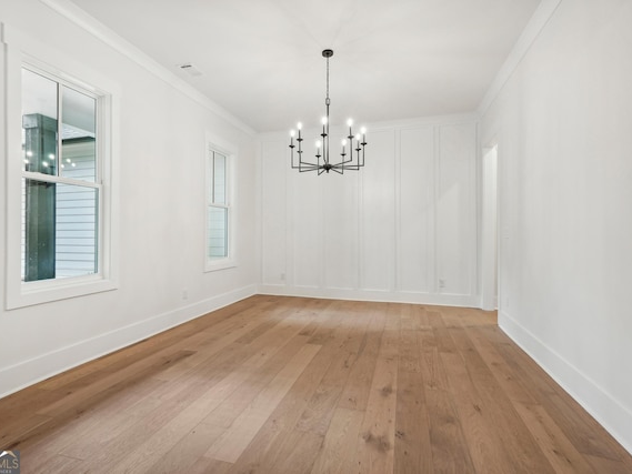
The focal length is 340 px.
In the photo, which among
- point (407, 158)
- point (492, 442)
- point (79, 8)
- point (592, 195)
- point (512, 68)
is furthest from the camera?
point (407, 158)

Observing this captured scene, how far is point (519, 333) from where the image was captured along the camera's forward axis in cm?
340

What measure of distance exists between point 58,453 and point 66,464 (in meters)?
0.13

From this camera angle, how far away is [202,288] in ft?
14.7

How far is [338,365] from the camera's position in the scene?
9.27 ft

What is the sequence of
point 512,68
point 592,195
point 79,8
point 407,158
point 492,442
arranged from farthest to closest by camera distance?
point 407,158, point 512,68, point 79,8, point 592,195, point 492,442

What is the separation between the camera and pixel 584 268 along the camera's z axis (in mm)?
2233

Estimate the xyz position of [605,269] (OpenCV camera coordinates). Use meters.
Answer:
(1.64, 0.18, 2.01)

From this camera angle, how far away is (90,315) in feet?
9.36

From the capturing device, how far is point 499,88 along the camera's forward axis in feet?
13.2

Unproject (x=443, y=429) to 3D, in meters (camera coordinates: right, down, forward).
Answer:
(0.70, 1.05, 1.91)

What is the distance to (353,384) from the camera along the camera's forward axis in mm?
2472

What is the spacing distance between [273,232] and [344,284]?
155cm

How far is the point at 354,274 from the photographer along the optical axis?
224 inches

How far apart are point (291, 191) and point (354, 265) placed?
66.5 inches

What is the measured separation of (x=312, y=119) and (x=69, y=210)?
3.68m

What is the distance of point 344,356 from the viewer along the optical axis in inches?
119

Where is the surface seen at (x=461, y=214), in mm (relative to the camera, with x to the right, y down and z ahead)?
(2173, -333, 5232)

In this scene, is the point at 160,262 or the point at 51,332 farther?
the point at 160,262

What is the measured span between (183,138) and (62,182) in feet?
5.45

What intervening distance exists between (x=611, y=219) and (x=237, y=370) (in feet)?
8.65

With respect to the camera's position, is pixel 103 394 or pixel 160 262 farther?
pixel 160 262
